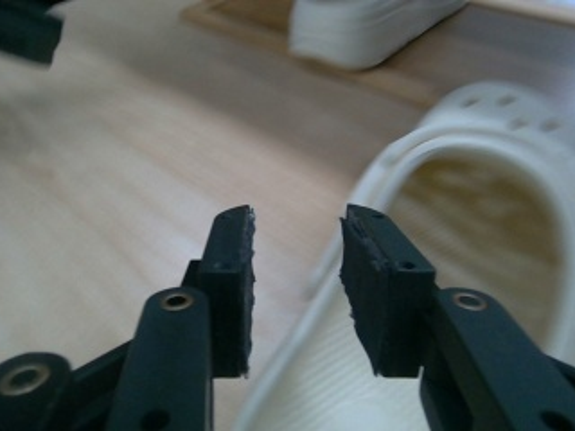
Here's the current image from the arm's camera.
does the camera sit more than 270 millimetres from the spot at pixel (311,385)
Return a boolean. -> false
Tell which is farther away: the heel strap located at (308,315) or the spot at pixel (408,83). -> the spot at pixel (408,83)
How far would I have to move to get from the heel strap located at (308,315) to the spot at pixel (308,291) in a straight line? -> about 1.4 centimetres
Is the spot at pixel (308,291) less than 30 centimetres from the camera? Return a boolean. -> true
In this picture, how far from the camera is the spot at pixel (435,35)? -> about 38.8 centimetres
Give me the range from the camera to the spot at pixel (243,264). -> about 7.7 centimetres
